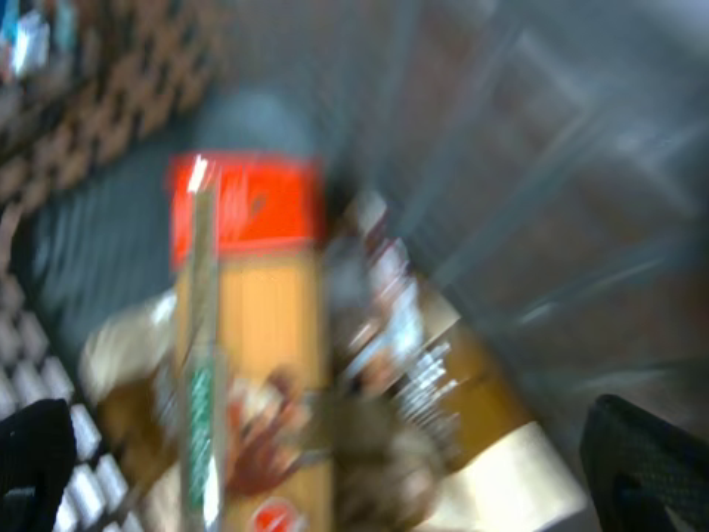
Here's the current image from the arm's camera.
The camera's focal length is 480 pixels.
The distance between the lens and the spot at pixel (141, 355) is 13 in.
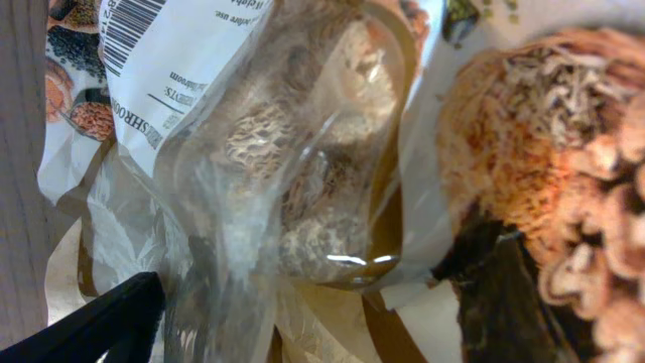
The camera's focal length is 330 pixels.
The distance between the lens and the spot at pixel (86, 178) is 4 in.
